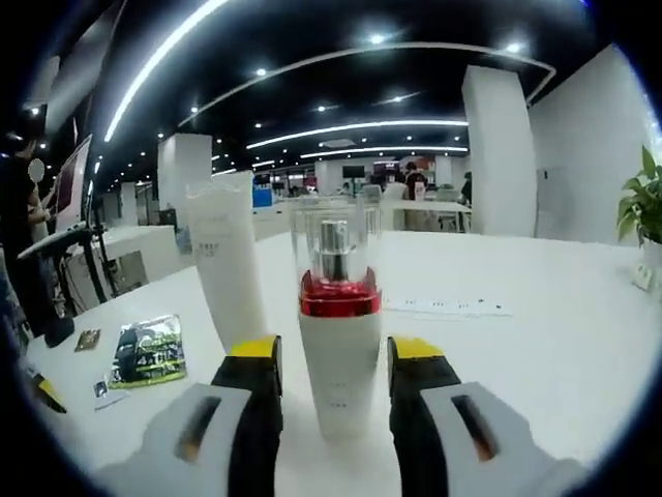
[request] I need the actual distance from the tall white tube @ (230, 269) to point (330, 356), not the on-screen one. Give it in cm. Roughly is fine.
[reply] Between the tall white tube @ (230, 269) and point (330, 356), the distance is 8 centimeters.
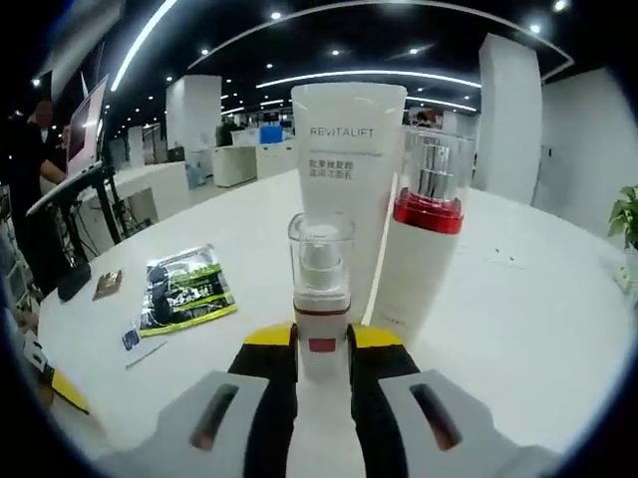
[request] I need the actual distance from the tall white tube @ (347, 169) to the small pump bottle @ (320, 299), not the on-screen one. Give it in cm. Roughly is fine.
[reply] Between the tall white tube @ (347, 169) and the small pump bottle @ (320, 299), the distance is 6 centimeters.
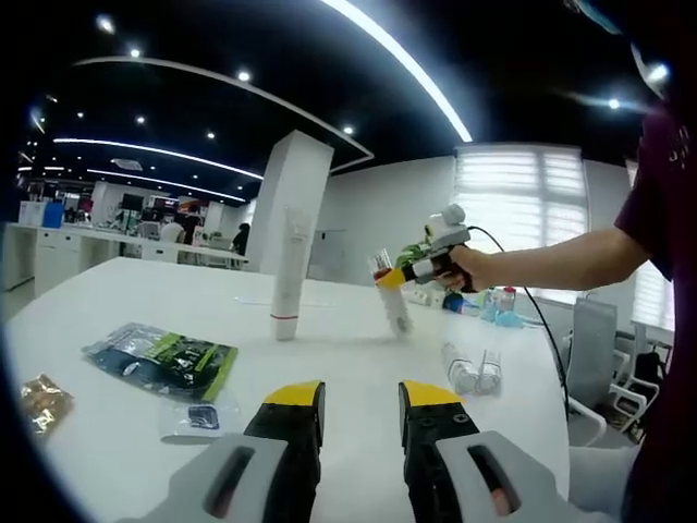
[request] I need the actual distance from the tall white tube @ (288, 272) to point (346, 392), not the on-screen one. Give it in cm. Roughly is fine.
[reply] Between the tall white tube @ (288, 272) and point (346, 392), the distance is 17 centimeters.
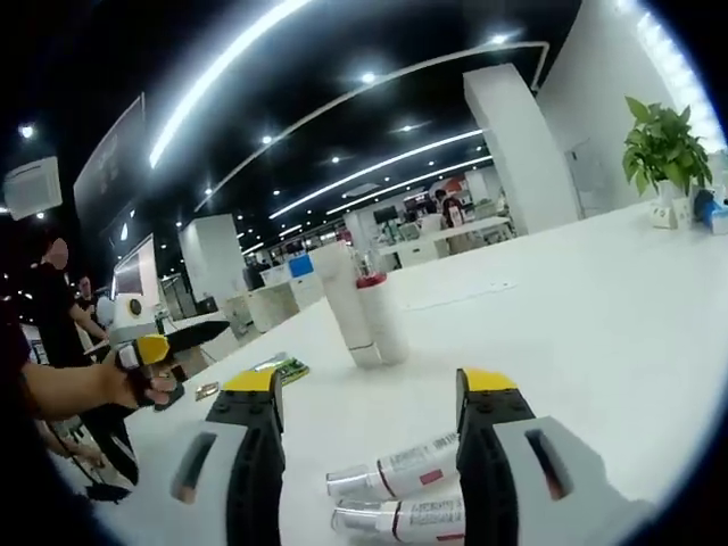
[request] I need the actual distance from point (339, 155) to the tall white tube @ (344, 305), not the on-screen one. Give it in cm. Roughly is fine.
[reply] Between point (339, 155) and the tall white tube @ (344, 305), the distance is 441 centimeters.
